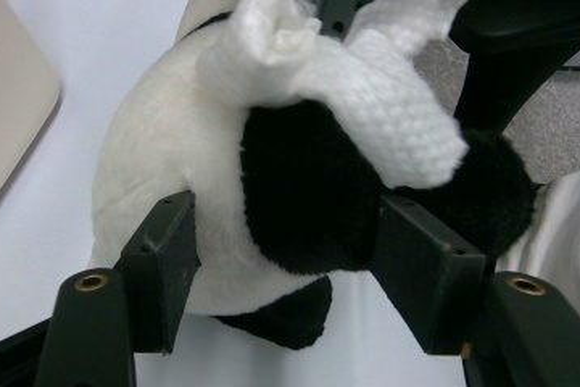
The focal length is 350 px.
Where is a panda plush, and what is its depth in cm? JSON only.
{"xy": [232, 133], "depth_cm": 10.6}
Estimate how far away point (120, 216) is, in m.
0.099
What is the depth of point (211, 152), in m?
0.108
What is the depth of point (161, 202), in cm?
9.0
